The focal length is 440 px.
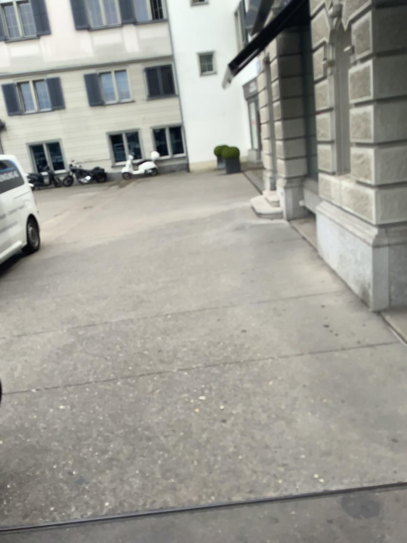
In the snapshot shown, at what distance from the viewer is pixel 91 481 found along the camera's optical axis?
2.36 meters

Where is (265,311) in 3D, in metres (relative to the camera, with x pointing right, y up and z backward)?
(0.59, -0.44, -4.21)

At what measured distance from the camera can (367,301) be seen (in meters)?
3.88

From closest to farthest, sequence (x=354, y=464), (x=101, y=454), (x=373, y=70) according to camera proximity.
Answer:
1. (x=354, y=464)
2. (x=101, y=454)
3. (x=373, y=70)

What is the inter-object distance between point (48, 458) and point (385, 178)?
3.05m

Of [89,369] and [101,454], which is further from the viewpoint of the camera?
[89,369]

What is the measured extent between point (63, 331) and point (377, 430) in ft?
10.3

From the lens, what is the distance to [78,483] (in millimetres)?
2357

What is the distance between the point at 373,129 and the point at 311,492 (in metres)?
2.61

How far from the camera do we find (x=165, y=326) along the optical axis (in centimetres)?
420

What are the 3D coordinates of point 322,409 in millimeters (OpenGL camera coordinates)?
(714, -858, -2646)

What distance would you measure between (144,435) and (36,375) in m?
1.38

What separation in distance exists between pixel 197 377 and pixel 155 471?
920 millimetres

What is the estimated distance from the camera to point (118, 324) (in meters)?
4.42

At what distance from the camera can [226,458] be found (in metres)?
2.38

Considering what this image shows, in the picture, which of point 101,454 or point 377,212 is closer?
point 101,454

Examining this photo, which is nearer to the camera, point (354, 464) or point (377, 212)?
point (354, 464)

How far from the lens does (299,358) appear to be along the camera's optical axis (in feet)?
10.7

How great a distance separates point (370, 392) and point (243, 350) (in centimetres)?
107

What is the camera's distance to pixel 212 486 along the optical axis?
7.23 feet

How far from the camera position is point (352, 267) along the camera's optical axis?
425 centimetres

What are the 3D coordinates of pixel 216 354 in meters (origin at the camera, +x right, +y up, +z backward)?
(0.11, -0.70, -3.52)

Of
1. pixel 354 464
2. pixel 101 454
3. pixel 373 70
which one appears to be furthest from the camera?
pixel 373 70
